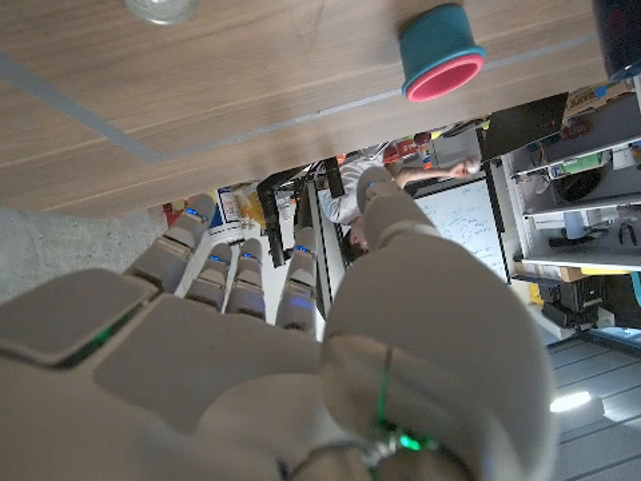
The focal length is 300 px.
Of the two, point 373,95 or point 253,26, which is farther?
point 373,95

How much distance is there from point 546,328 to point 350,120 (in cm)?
270.8

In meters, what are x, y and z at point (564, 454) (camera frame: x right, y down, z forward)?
(1.301, 1.064, 1.635)

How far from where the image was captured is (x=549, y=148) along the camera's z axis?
2.21 metres

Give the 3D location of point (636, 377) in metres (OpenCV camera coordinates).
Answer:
(2.093, 0.844, 2.066)

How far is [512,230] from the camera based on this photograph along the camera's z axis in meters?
2.34

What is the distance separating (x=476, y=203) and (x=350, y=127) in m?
2.02

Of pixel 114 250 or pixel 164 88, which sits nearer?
pixel 164 88

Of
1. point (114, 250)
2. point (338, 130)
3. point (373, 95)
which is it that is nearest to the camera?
point (373, 95)

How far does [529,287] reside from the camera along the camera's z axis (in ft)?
7.99

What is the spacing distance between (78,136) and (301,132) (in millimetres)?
279

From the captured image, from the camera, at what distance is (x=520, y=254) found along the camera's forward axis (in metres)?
2.36

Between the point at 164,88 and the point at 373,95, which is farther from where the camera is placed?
the point at 373,95

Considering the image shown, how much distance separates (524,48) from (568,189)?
2.23 m

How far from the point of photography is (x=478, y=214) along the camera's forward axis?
221.5cm

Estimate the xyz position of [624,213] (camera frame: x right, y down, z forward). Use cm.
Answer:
(178.5, -14.7, 184.8)

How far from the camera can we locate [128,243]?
0.70 meters

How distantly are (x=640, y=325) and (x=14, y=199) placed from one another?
10.223 feet

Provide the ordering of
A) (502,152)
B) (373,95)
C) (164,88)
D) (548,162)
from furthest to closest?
(548,162)
(502,152)
(373,95)
(164,88)

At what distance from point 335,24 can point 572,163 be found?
2.29m

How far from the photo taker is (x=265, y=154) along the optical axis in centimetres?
50.5

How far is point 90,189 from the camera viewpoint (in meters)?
0.42

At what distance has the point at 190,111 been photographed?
303 mm
